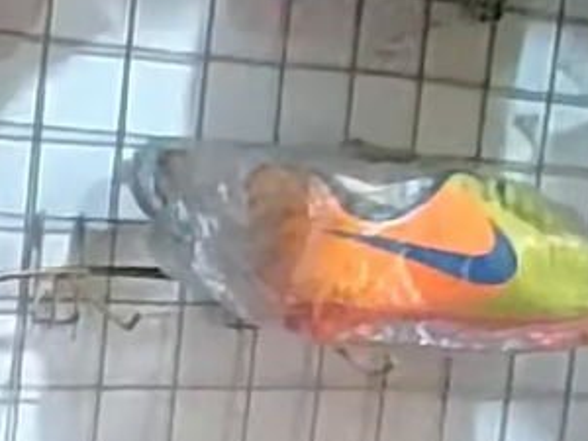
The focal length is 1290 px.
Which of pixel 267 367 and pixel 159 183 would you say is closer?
pixel 159 183

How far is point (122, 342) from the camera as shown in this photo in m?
0.778

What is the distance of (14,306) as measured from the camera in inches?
29.27

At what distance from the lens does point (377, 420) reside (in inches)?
33.94

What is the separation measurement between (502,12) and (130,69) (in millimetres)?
254

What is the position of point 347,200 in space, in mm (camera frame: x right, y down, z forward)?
(27, -10, 659)

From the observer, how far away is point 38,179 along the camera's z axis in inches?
29.25

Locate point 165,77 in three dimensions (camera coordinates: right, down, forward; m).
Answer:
(-0.077, -0.086, 0.766)

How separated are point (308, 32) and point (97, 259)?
0.194 m

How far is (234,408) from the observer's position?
32.31 inches

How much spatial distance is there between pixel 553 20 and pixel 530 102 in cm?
5.7

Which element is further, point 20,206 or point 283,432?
point 283,432

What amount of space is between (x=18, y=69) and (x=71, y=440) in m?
0.225

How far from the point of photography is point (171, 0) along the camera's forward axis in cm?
75.9

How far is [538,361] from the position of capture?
91.5cm

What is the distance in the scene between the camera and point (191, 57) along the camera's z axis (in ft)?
2.531

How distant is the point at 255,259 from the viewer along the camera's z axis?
661mm

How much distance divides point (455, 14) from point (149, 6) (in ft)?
0.678

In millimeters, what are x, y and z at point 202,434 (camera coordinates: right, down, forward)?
(-58, 135, 812)

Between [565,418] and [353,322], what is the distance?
0.334 metres
